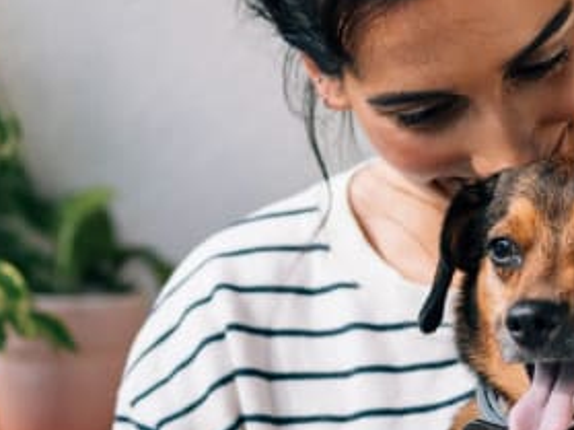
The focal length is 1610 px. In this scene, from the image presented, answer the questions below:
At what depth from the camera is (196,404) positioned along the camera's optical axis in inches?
56.3

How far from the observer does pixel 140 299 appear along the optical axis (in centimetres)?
268

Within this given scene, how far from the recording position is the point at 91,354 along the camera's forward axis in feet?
8.50

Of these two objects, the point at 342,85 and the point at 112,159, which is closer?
the point at 342,85

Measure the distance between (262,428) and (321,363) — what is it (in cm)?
8

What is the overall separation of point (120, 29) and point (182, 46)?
11 cm

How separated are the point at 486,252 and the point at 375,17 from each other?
23 cm

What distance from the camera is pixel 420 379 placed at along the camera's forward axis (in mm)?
1430

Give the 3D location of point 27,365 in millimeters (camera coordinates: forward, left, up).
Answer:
(2582, 415, -241)

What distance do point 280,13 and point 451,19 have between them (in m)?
0.19

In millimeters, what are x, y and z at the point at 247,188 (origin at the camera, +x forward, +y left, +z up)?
(2914, 70, 48)

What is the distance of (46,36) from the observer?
9.41 feet

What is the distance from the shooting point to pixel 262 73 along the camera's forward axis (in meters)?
2.88

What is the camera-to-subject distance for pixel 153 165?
2913 millimetres

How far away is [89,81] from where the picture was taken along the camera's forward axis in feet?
9.49

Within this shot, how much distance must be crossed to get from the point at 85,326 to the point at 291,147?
542mm

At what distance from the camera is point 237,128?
2896 millimetres

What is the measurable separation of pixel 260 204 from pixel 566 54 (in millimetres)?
1633

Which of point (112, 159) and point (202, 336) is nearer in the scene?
point (202, 336)

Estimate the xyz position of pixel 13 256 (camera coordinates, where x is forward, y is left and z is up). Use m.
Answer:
(2.71, 0.46, -0.07)
